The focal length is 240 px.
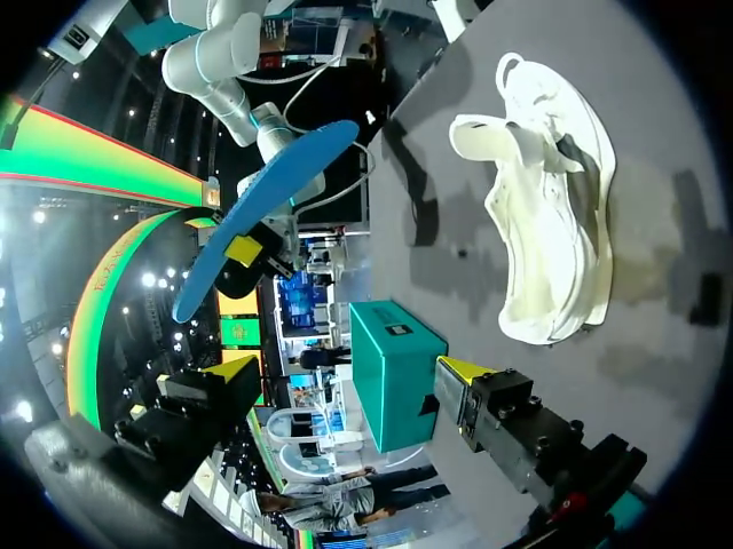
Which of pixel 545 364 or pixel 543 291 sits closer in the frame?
pixel 543 291

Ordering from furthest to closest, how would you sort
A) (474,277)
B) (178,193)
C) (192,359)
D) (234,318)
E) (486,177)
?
(234,318) > (192,359) > (178,193) > (474,277) > (486,177)

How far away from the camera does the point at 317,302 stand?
669.1 cm

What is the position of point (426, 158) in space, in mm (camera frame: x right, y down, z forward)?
(158, -258, 490)

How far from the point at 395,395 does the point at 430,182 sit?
459 millimetres

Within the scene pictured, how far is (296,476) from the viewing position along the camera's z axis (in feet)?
16.61

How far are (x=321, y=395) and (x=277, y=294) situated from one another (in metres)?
3.02

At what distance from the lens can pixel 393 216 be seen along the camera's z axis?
0.73 m

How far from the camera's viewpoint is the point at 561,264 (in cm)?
14.3

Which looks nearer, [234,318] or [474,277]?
[474,277]

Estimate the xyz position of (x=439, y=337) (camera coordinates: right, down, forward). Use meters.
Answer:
(0.179, 0.143, 0.492)

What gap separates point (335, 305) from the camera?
651.4 centimetres

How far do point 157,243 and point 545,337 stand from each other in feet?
19.24

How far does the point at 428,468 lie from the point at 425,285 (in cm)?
184.1

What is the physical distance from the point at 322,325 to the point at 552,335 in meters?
6.86

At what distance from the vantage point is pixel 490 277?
331 mm

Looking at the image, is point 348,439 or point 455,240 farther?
point 348,439

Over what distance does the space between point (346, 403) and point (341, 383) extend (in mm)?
512

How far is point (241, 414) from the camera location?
0.265 feet

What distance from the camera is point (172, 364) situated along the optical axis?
175.27 inches

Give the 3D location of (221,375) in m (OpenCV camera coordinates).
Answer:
(-0.051, 0.040, 0.076)

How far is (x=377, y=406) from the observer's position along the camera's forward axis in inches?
25.95

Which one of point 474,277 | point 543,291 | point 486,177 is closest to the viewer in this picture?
point 543,291
